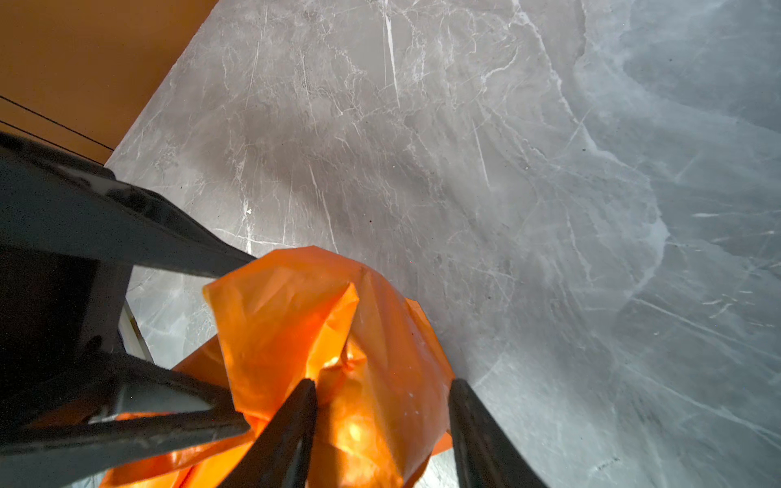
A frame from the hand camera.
Where does the orange paper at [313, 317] sit laterally compared with the fingertips?
Options: left 26 mm | right 26 mm
-> left 26 mm
Quick check: fingertips to the orange paper, along the approach axis, how far?
Options: 27 mm | 14 mm
-> 14 mm
Which vertical way does the arm shift, in its camera's picture, to aim straight at the orange paper?
Options: down | up
-> up
